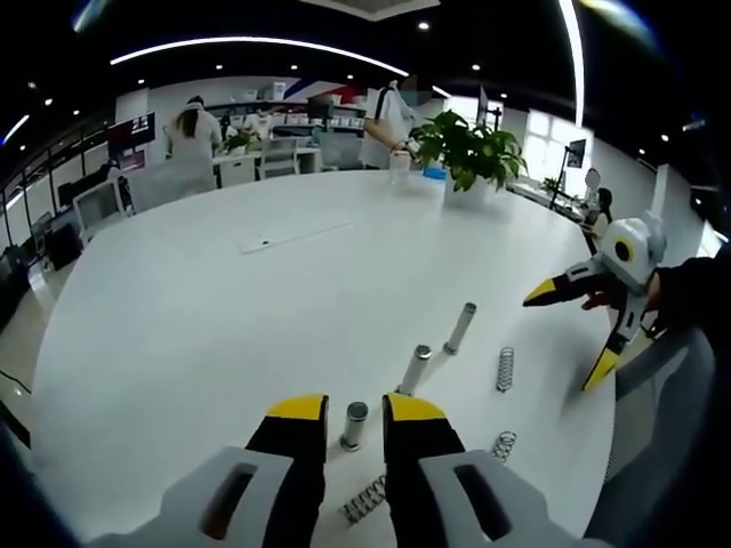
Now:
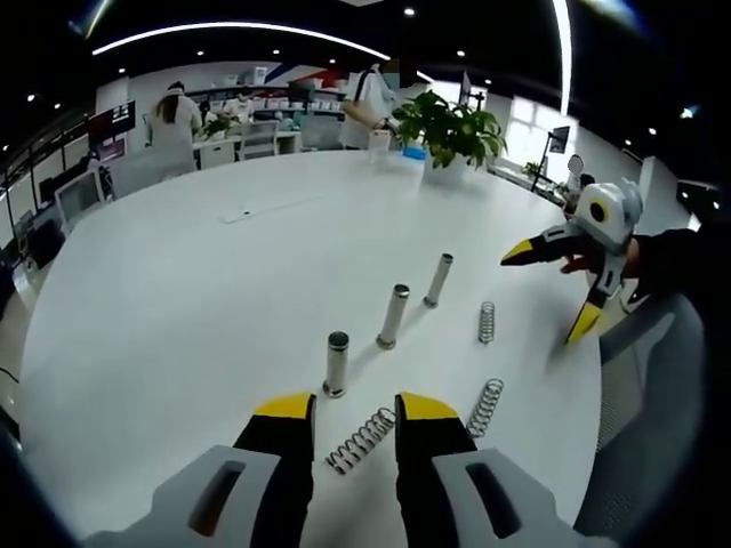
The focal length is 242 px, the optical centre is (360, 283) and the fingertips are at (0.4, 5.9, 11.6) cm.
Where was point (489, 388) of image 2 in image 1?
[502, 441]
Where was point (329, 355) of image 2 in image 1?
[348, 423]
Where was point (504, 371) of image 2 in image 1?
[518, 420]
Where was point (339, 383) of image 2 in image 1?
[356, 438]
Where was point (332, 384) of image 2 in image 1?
[349, 438]
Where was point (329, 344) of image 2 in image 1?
[349, 415]
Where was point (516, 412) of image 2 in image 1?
[527, 461]
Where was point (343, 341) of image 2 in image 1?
[362, 413]
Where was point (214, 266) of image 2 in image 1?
[231, 302]
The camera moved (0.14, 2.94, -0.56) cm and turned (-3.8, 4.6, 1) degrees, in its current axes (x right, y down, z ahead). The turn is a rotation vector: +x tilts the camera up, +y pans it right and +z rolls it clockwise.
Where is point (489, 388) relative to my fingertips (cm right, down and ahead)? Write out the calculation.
In image 1: (502, 441)
Lens distortion: too large to triangulate
Depth ≈ 16.3 cm
Right of the camera ≈ 10.5 cm
Down from the camera ≈ 8.6 cm
Offset = (right, down, depth) - fingertips = (10.5, 8.6, 16.3) - (0.4, 5.9, 11.6) = (10.1, 2.7, 4.7) cm
If I closed now, would that point be between the fingertips? no
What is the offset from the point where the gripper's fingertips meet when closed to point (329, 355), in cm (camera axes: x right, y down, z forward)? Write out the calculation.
In image 1: (348, 423)
Lens distortion: too large to triangulate
Depth ≈ 12.7 cm
Right of the camera = (x - centre x) · depth / focal length = (329 - 360) · 12.7 / 242 = -1.6 cm
Down from the camera = (y - centre y) · depth / focal length = (355 - 283) · 12.7 / 242 = 3.8 cm
Offset = (right, down, depth) - fingertips = (-1.6, 3.8, 12.7) - (0.4, 5.9, 11.6) = (-2.0, -2.1, 1.1) cm
If I closed now, would that point be between the fingertips? no
